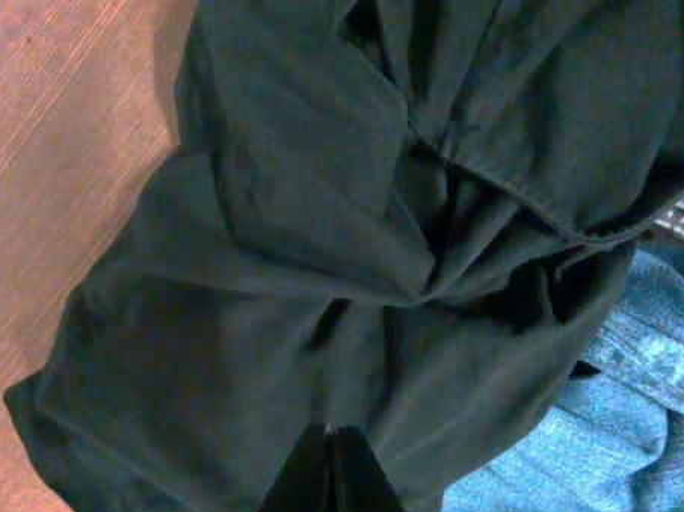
Would a gripper nudging the cloth at pixel [662, 458] straight to the image's closest side edge push it left or right?
right
After the wrist spins the camera 360 degrees about its viewing axis, where does the cloth at pixel [662, 458] appear, right or left?
right
